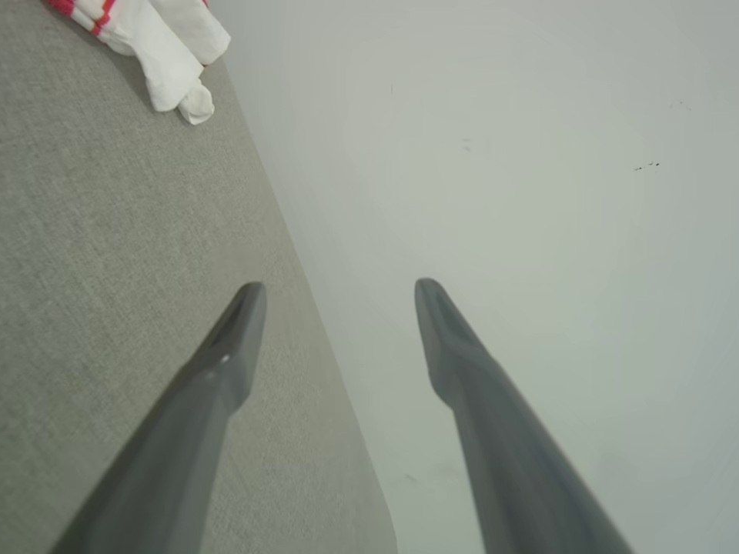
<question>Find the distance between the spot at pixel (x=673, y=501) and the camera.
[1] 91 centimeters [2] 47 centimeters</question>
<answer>[1]</answer>
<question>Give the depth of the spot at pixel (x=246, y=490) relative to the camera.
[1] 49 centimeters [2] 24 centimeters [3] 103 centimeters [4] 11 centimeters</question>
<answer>[2]</answer>
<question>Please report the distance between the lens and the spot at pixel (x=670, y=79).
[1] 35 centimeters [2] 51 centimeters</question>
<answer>[2]</answer>
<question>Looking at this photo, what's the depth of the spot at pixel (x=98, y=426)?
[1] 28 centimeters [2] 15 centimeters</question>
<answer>[2]</answer>
